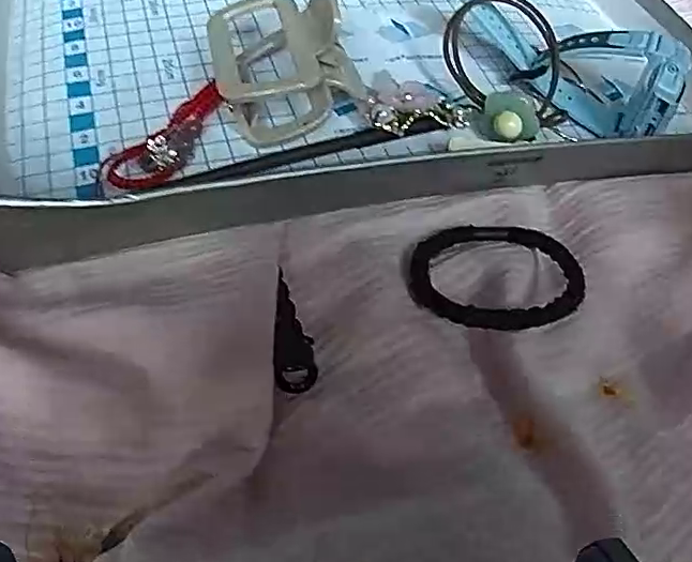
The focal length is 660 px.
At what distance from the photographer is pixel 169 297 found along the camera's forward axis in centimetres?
19.7

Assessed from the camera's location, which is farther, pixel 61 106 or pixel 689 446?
pixel 61 106

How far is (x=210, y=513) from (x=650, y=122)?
0.232 metres

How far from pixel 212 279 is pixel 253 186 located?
3.2 centimetres

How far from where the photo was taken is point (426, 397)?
18.0 centimetres

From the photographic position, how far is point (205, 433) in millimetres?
171

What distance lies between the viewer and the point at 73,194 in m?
0.218

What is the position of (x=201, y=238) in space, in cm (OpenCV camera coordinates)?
(-4.7, -1.4, 21.2)

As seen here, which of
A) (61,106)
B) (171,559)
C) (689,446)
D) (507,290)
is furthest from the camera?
(61,106)

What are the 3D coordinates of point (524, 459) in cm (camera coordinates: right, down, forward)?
(4.8, 4.6, 16.6)

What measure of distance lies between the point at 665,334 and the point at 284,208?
0.139m

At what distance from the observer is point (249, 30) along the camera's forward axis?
26.1 cm

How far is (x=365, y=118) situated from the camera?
25.8 cm

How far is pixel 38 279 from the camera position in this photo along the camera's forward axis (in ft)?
0.636

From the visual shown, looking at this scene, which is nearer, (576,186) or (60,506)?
(60,506)

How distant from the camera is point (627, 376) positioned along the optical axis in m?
0.198

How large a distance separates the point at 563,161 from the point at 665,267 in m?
0.056
